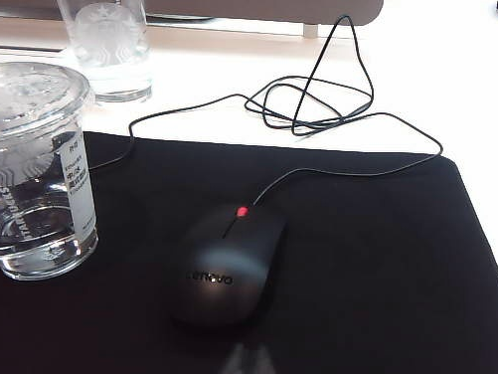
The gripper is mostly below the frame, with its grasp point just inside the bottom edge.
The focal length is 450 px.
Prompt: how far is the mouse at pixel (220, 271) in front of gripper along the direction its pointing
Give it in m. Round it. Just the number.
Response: 0.12

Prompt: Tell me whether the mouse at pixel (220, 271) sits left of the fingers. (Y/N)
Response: Y

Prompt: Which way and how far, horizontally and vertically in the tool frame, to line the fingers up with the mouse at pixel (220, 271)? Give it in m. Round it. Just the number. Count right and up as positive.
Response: -0.03, -0.08

